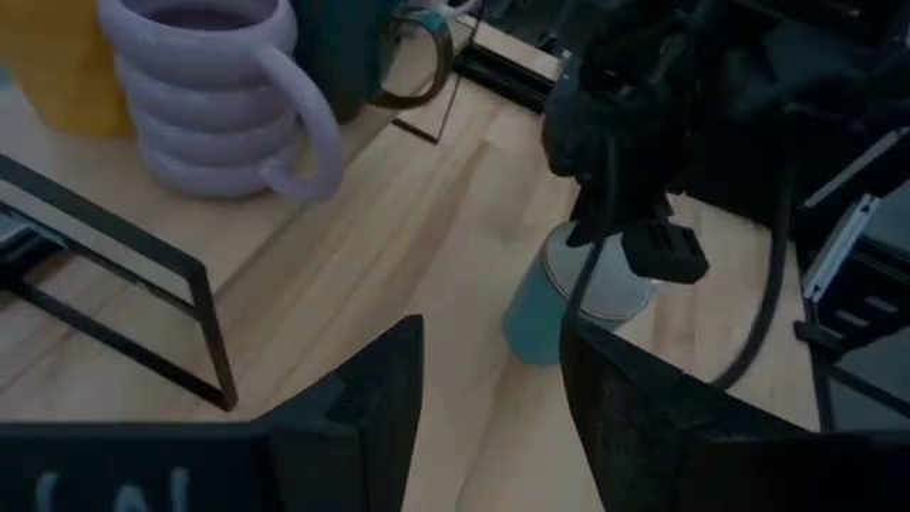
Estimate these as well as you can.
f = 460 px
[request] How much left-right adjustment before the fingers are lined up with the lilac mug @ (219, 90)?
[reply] 0.125m to the left
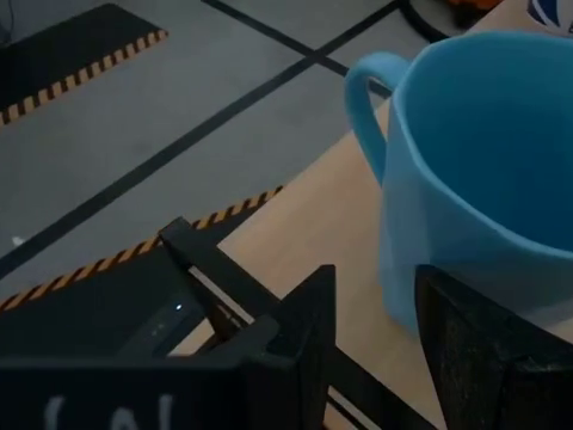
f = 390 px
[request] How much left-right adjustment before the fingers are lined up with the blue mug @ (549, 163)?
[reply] 0.066m to the right
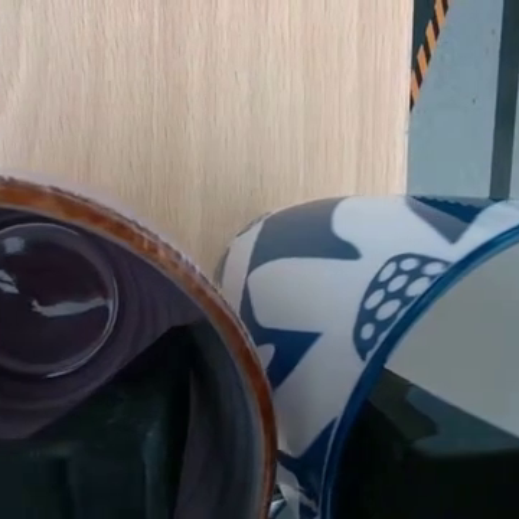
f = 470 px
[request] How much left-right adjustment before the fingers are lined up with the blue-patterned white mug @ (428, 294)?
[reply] 0.024m to the right
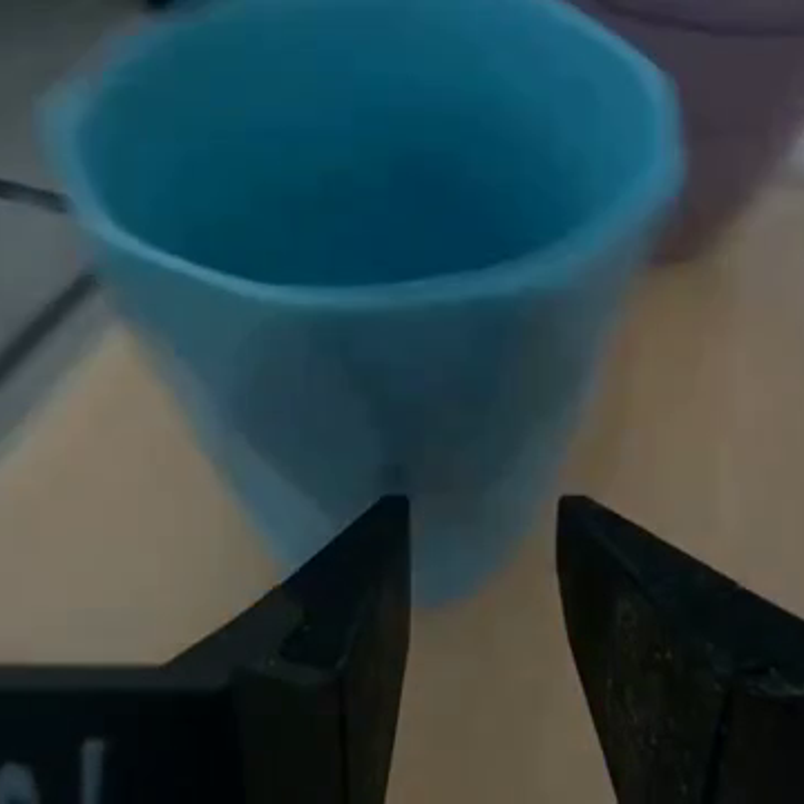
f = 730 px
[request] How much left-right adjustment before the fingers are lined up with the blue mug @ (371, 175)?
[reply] 0.023m to the left
